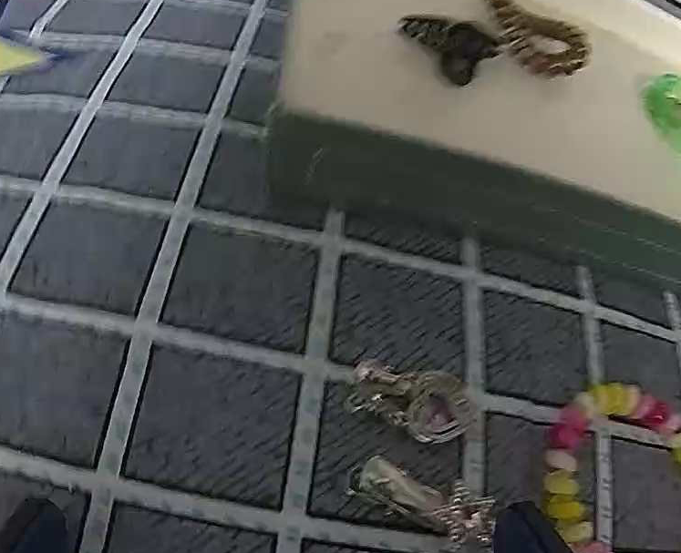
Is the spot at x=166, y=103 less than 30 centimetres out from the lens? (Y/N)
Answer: Y
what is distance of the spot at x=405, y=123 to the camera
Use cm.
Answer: 18.8 centimetres
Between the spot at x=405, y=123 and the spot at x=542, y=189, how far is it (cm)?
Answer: 5.9 centimetres
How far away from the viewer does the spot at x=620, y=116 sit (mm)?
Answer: 236 millimetres
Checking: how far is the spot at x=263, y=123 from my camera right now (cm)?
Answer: 18.0 centimetres
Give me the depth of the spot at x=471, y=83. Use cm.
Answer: 21.4 centimetres
